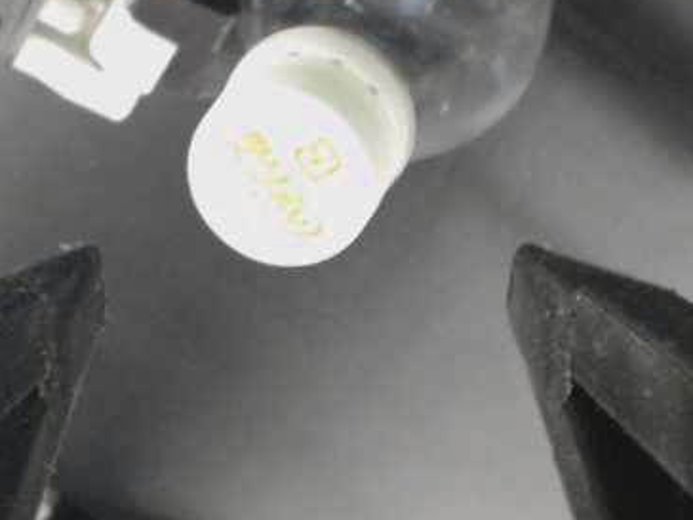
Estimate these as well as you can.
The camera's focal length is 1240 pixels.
1. the depth at the surface at (551, 65) in inches?
~14.5 inches
2. What's the camera depth reading for the cap seen at (299, 151) in inches?
~7.6 inches
3. Compute the norm of the vector from the surface at (208, 376) to the surface at (457, 178). [inches]
~5.0 inches
